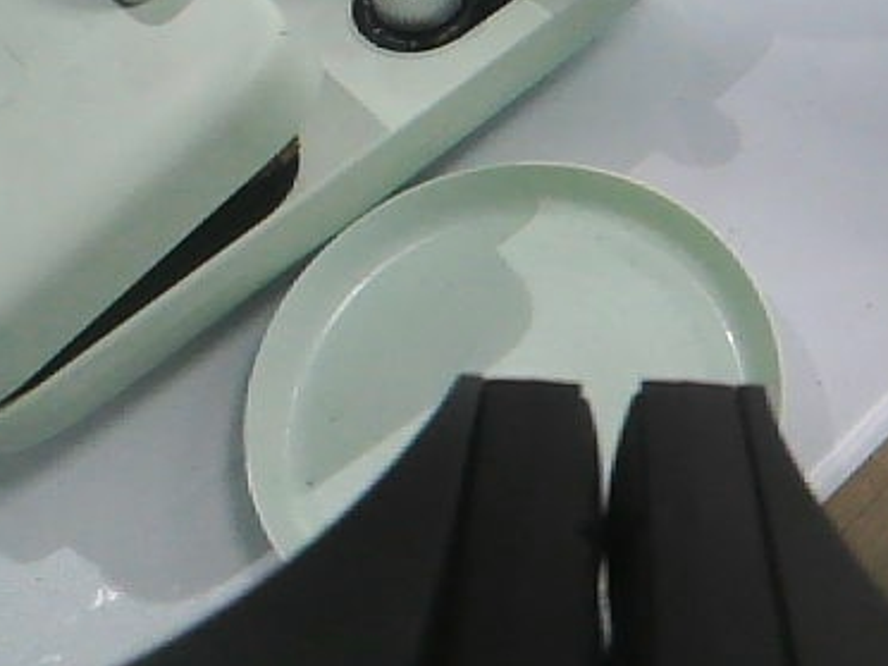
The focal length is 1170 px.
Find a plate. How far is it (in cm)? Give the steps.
Pixel: (502, 270)
Opposite edges: (250, 397), (738, 263)
Apparent span = sqrt((738 - 250)^2 + (397 - 263)^2) = 506 px
True span: about 17.6 cm
Distance from the camera = focal length * true span / apparent span = 1170 * 17.6 / 506 = 40.7 cm
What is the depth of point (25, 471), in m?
0.414
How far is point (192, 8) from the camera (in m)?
0.360
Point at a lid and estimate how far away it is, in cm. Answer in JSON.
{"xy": [46, 132], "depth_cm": 35.3}
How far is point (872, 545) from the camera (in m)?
1.169
